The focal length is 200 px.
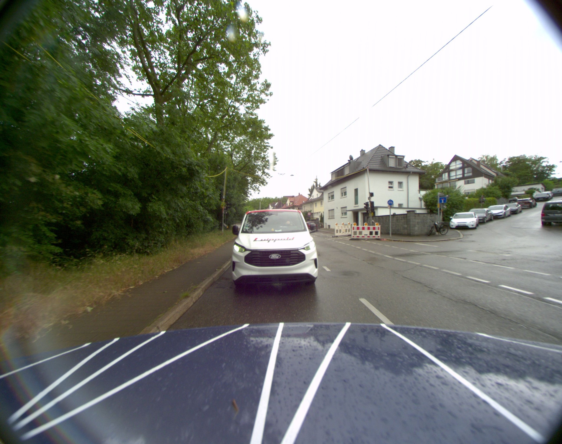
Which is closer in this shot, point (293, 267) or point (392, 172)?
point (293, 267)

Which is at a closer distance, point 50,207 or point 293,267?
point 293,267

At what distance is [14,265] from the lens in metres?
3.25

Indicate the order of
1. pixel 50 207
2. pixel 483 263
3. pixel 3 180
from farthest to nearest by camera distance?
pixel 483 263 → pixel 50 207 → pixel 3 180

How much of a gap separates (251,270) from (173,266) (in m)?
3.88

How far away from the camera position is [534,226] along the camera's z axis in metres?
17.0

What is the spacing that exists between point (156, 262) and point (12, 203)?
10.6 feet

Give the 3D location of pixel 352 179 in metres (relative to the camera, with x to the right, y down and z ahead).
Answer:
(9.70, -6.14, 27.39)

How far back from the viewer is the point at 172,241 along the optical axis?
862 centimetres

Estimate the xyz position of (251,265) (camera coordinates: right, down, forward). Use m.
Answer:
(-0.61, 0.82, 3.92)

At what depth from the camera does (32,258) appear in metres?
3.87

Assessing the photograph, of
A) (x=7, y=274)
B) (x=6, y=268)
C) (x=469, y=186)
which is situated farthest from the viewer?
(x=469, y=186)

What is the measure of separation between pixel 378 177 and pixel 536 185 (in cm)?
6971

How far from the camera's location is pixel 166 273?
5918 millimetres

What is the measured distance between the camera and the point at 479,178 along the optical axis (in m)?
48.1

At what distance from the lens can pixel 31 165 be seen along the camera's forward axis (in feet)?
10.8

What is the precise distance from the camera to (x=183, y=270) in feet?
21.2

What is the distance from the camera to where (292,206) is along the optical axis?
75.6 metres

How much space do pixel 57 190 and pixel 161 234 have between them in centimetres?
411

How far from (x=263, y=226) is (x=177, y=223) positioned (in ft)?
16.0

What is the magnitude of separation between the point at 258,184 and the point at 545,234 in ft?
96.6

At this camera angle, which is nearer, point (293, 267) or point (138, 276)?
point (293, 267)

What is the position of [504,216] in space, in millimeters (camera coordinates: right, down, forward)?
(26603, -888, 23570)
